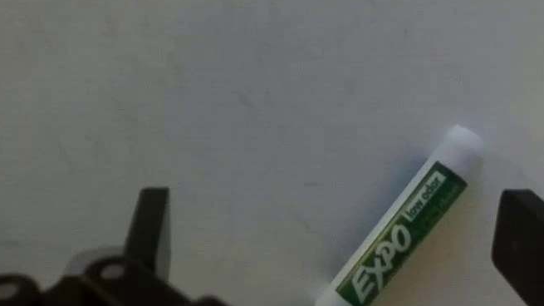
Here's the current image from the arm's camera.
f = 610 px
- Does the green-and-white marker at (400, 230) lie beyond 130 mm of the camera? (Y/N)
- Y
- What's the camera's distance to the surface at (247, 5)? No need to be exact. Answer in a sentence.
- The distance between the lens and the surface at (247, 5) is 243 mm.
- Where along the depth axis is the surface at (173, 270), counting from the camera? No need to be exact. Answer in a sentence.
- The distance from the camera to the surface at (173, 270) is 252 mm.
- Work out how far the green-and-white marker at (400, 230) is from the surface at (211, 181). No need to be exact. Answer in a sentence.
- The actual distance between the green-and-white marker at (400, 230) and the surface at (211, 181) is close to 77 mm.
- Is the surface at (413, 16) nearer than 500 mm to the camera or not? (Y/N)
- Y
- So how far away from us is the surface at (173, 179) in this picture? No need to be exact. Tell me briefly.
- The depth of the surface at (173, 179) is 248 mm.
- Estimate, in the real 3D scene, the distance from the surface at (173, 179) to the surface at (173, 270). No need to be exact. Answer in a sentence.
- As the crow flies, the surface at (173, 179) to the surface at (173, 270) is 38 mm.
